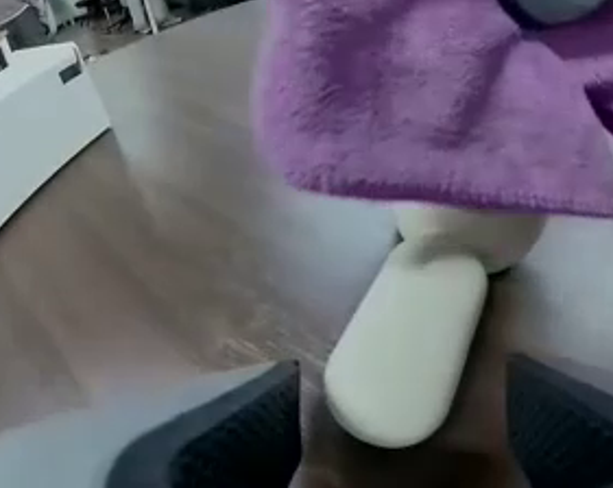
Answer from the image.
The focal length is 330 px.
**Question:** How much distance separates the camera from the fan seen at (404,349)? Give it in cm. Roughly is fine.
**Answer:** ~10 centimeters

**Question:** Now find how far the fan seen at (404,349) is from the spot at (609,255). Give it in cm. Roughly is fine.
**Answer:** ~13 centimeters

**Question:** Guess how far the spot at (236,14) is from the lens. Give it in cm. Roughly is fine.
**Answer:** ~54 centimeters

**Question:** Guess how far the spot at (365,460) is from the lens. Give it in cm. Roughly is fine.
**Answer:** ~10 centimeters

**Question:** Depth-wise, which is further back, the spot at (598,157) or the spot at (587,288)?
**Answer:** The spot at (587,288)

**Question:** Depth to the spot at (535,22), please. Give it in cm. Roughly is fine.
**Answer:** ~7 centimeters

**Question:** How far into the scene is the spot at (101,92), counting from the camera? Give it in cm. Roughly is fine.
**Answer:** ~36 centimeters

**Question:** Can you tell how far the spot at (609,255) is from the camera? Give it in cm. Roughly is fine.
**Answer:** ~13 centimeters

